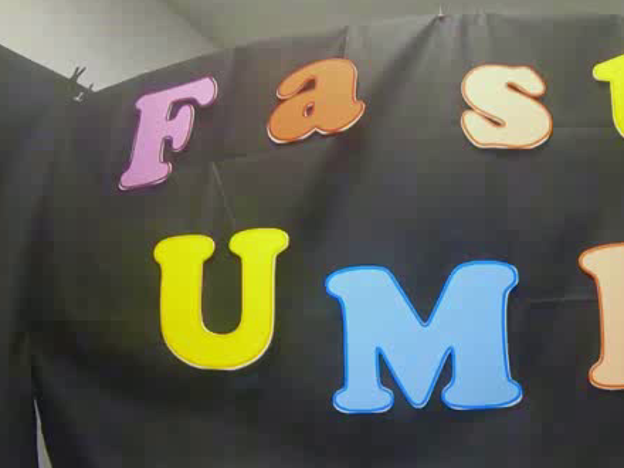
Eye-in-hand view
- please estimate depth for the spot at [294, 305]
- 84.2 cm.
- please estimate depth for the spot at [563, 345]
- 66.4 cm.
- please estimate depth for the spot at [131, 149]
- 111.4 cm.
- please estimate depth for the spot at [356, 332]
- 78.7 cm.
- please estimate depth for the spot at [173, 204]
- 101.1 cm.
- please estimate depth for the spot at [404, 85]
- 90.2 cm.
